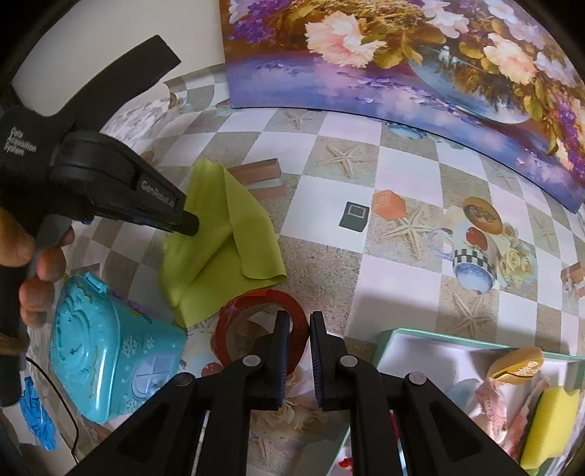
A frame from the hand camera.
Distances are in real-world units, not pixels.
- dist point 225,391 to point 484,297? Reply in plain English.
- Somewhere around 19.1 cm.
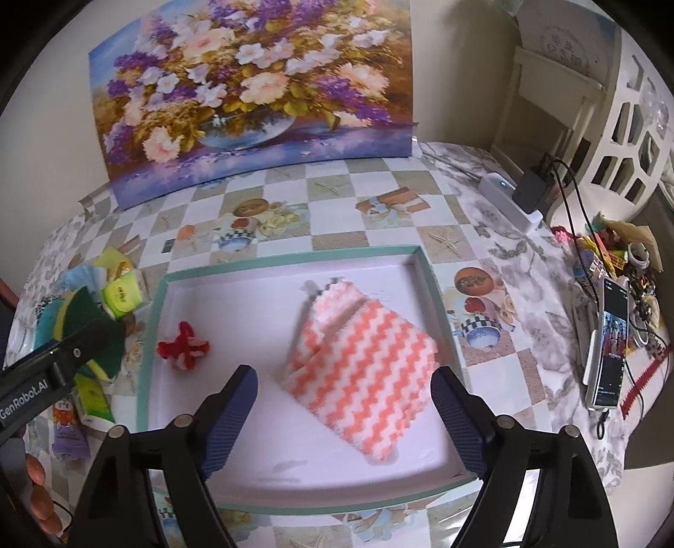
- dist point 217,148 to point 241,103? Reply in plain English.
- Somewhere around 8.8 cm.
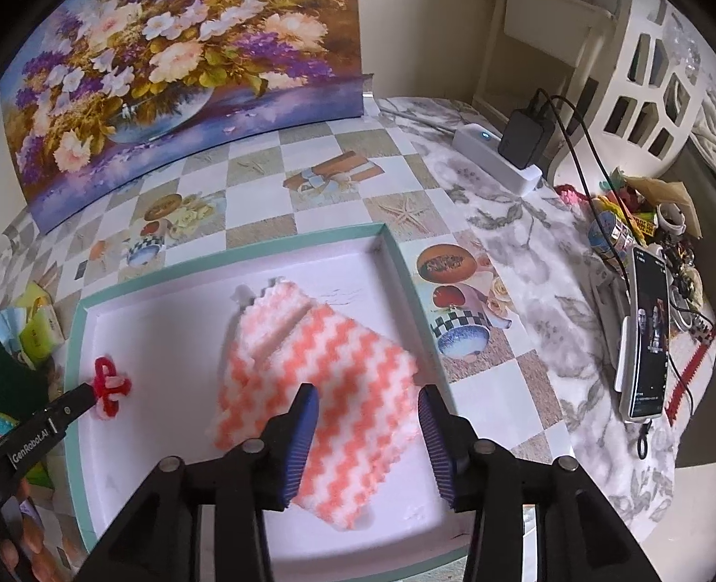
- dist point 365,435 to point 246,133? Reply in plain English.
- Somewhere around 38.0 cm.
